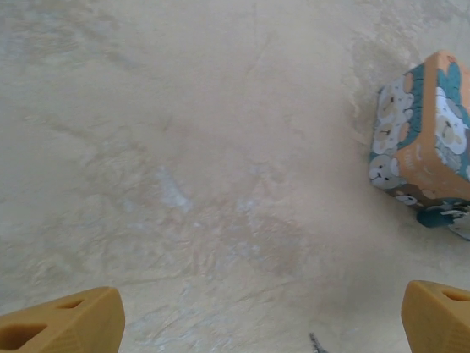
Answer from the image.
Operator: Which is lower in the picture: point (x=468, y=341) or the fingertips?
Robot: Point (x=468, y=341) is lower in the picture.
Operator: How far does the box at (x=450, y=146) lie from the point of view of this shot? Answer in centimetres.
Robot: I'd estimate 27 cm.
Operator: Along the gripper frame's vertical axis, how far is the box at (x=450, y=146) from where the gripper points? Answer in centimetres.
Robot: Move the gripper 2 cm down.
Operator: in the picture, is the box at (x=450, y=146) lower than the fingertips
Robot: No.
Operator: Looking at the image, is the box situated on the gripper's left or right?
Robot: Confirmed: right.
